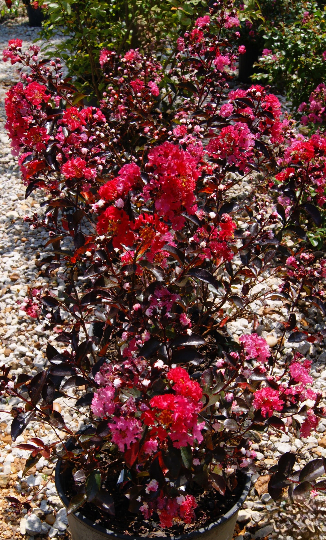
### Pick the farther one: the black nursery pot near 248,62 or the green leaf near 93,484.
black nursery pot

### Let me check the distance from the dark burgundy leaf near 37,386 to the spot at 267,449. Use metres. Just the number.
0.596

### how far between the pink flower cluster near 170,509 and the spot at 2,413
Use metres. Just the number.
0.641

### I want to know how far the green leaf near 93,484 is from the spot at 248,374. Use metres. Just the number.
0.303

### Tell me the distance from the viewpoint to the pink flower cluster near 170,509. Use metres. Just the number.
1.053

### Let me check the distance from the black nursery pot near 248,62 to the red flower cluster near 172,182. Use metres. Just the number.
2.385

